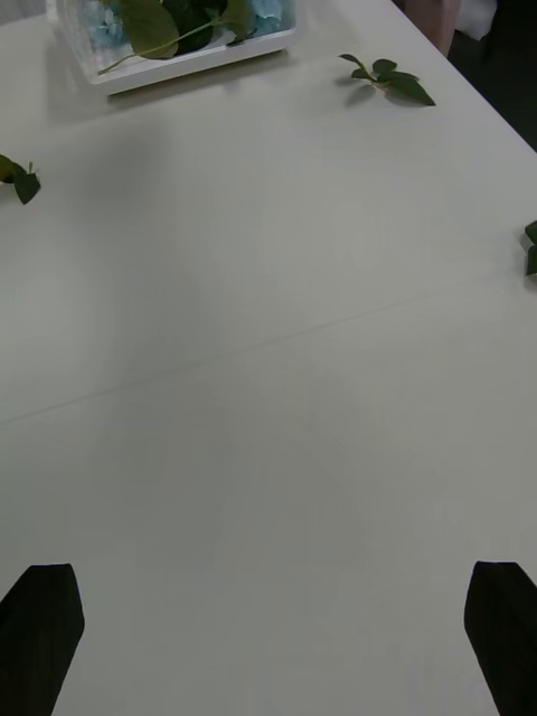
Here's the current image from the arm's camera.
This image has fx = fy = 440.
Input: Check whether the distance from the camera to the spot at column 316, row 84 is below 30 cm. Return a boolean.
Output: False
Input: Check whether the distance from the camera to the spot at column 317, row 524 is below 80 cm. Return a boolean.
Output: True
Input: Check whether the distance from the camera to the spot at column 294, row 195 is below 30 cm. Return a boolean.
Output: False
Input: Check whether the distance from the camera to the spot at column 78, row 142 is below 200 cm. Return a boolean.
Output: True
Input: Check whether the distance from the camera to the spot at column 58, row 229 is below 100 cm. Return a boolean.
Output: True
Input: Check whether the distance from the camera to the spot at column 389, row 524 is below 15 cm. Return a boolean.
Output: False
